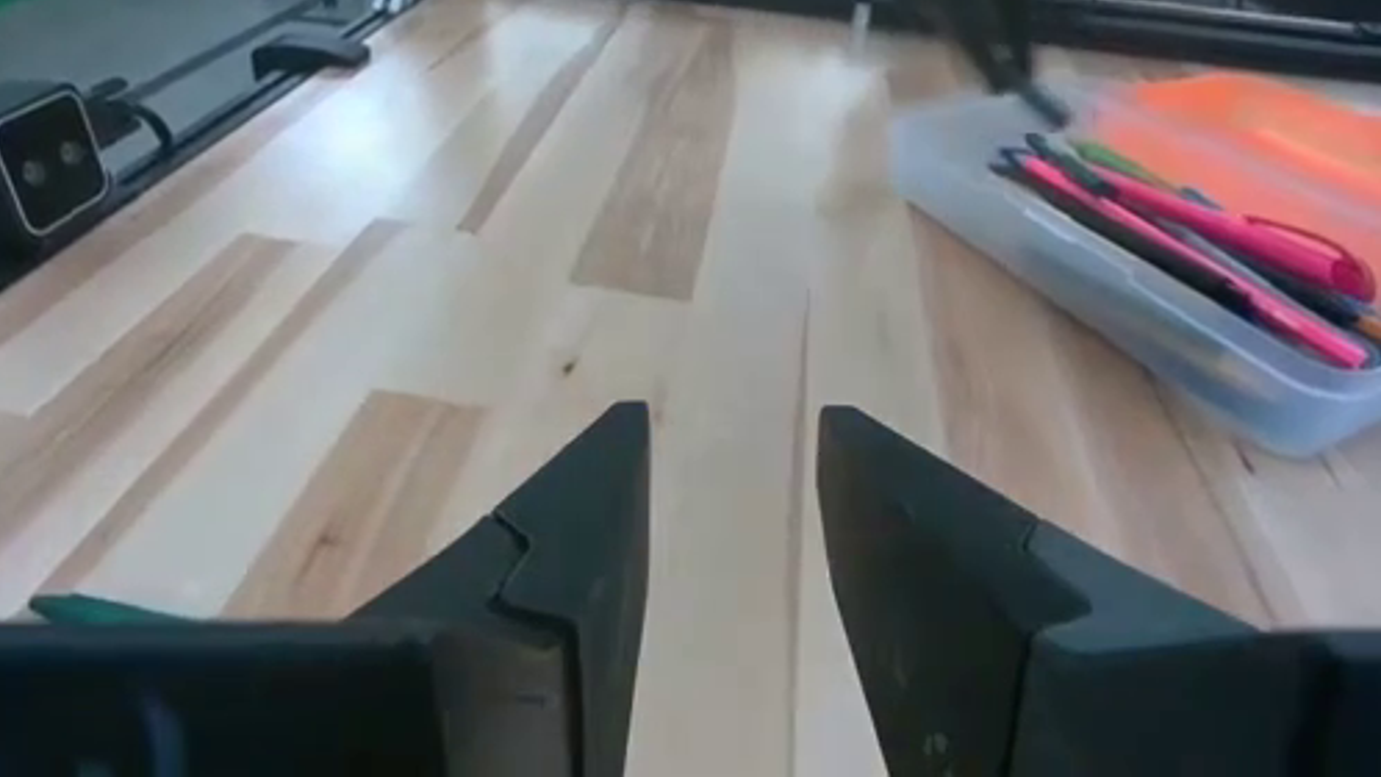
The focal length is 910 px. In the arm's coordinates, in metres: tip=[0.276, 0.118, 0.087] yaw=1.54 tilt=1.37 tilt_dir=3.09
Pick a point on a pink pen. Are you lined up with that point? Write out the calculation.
Pink pen: pixel (1293, 251)
Where the gripper would land if lowered vertically: below the image
Error right in the image ≈ 0.235 m
Error up in the image ≈ 0.204 m
Image right, in the arm's axes = (cos(yaw), sin(yaw)) = (cos(1.54), sin(1.54)) = (0.031, 1.000)
Image up, in the arm's axes = (-sin(yaw), cos(yaw)) = (-1.000, 0.031)
Move = error right × image right + error up × image up = 0.235 × (0.031, 1.000) + 0.204 × (-1.000, 0.031) = (-0.197, 0.241) m
Goal = tip + move = (0.276, 0.118) + (-0.197, 0.241) = (0.079, 0.359) m
Length of the move = √((-0.197)² + 0.241²) = 0.311 m
Lined up (within 0.02 m)? 0.311 ≥ 0.02, so no
